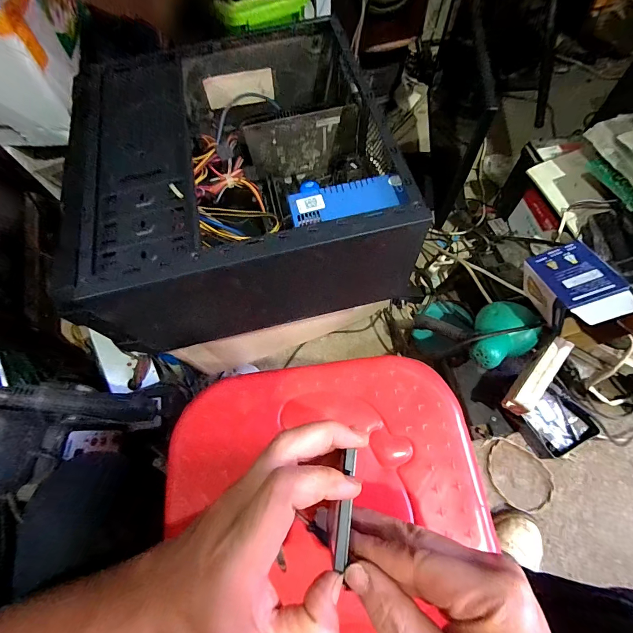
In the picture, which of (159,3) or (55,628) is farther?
(159,3)

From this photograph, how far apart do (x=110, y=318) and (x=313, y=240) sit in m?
0.24

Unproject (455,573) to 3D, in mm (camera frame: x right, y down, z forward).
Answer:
(69, 128, 166)

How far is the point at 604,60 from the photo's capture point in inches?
38.60

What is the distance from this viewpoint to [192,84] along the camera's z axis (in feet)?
1.67

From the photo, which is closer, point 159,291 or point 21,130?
point 159,291

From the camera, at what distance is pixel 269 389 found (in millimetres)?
321

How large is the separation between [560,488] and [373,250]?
64.9 centimetres

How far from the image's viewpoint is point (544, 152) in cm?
70.8

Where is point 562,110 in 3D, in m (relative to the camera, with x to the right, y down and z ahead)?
(0.710, -0.595, 0.964)

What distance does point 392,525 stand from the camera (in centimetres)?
20.4

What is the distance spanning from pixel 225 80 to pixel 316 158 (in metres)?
0.18

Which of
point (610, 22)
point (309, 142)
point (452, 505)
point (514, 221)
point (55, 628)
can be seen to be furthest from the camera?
point (610, 22)

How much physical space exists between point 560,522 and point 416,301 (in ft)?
1.69

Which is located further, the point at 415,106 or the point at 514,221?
the point at 415,106

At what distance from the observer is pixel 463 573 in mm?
165

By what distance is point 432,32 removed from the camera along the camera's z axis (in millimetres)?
1059

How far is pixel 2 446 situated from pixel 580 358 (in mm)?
892

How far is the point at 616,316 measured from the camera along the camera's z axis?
1.473ft

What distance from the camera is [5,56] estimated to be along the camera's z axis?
1.712 feet

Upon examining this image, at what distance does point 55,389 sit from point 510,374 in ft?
2.42

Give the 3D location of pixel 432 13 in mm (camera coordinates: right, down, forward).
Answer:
(354, -925, 1020)

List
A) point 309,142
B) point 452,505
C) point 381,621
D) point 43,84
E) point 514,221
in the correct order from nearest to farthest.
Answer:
point 381,621 < point 452,505 < point 309,142 < point 43,84 < point 514,221
